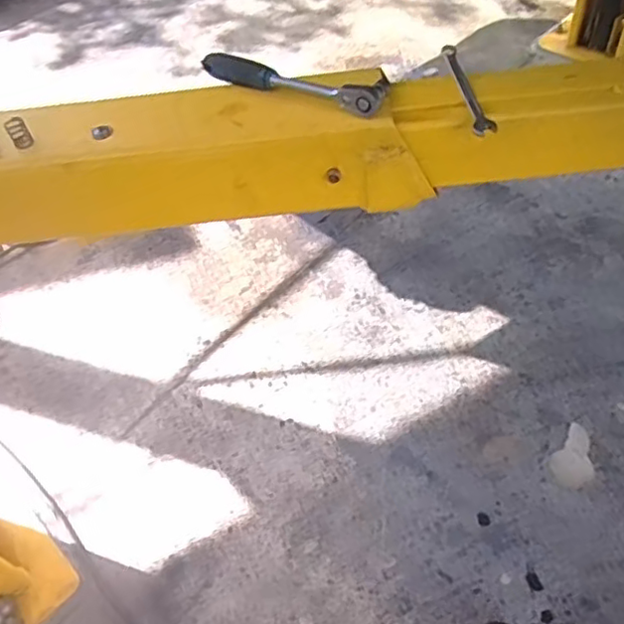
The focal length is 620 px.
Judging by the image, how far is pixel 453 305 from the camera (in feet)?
6.295

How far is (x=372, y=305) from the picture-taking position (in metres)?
1.926

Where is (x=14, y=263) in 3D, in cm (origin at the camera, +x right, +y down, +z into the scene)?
(-100.7, -16.3, 210.7)

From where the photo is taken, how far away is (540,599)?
138.9 centimetres

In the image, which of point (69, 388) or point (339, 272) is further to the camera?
point (339, 272)

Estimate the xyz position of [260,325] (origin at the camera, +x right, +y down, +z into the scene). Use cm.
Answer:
(-15.8, 4.2, 193.0)

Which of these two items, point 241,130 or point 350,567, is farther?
point 350,567

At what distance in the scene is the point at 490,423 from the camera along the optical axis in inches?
65.87

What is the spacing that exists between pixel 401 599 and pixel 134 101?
1.249 m

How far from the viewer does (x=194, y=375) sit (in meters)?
1.823

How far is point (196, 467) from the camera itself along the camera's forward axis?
1656 millimetres

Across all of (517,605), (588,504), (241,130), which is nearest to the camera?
(241,130)

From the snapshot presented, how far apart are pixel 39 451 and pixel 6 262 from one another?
0.749 meters

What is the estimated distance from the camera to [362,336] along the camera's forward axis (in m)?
1.863

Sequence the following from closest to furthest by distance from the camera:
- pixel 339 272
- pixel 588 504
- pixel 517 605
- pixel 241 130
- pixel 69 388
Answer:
1. pixel 241 130
2. pixel 517 605
3. pixel 588 504
4. pixel 69 388
5. pixel 339 272

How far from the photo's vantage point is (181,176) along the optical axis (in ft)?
1.925

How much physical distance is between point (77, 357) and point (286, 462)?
731mm

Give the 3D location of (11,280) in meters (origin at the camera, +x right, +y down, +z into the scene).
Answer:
(-1.006, -0.105, 2.083)

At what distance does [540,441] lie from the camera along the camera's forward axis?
1.627 metres

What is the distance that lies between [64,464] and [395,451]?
888 millimetres

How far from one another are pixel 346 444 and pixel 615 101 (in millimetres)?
1233

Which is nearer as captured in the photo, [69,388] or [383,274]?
[69,388]

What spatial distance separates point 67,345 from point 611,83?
1703mm
